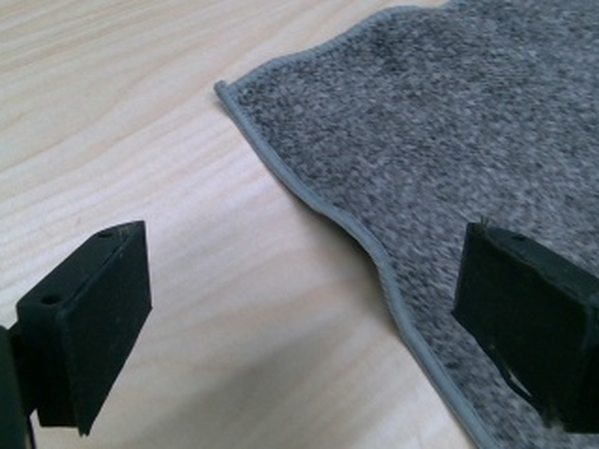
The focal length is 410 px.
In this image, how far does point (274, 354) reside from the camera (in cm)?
14.1

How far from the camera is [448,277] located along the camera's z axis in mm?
161

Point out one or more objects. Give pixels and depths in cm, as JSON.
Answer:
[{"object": "towel", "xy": [478, 141], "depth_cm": 18.8}]

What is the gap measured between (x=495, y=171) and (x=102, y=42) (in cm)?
18.9

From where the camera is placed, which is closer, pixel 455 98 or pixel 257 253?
pixel 257 253

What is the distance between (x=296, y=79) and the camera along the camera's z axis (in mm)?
190

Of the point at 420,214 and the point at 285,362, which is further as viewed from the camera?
the point at 420,214

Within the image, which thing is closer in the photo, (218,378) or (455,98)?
(218,378)

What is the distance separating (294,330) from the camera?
14.6cm

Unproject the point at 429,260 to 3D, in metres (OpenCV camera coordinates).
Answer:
(0.050, 0.014, 0.162)

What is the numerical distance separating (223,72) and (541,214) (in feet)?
0.498

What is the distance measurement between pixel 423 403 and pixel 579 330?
8.5cm

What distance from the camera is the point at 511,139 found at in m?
0.191

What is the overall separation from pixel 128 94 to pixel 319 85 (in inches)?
3.44

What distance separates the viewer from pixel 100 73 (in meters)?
0.178

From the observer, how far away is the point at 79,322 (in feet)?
0.212

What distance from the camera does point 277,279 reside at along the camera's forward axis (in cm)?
15.2

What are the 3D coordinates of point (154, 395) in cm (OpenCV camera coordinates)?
(-4.8, 5.7, 13.1)
